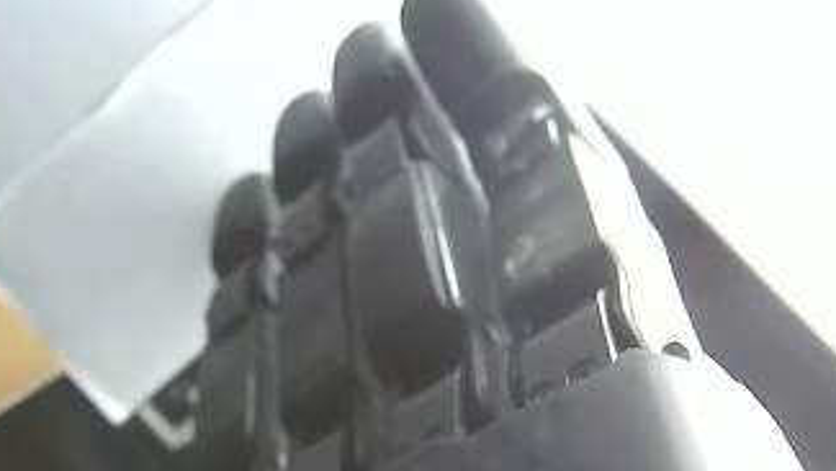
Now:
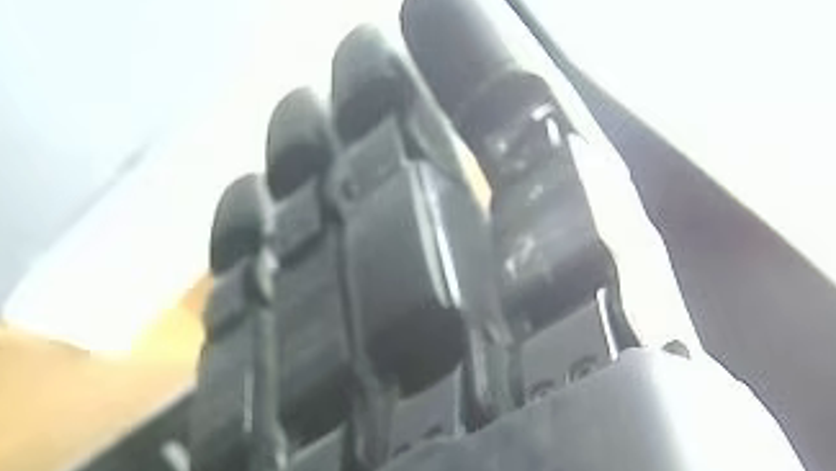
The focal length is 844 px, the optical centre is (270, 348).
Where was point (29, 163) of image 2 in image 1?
out of view
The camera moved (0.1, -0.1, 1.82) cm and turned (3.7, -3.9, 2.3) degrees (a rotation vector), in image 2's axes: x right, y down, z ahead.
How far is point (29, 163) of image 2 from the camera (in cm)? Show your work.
In image 1: out of view, so can't triangulate
Depth ≈ 19.1 cm
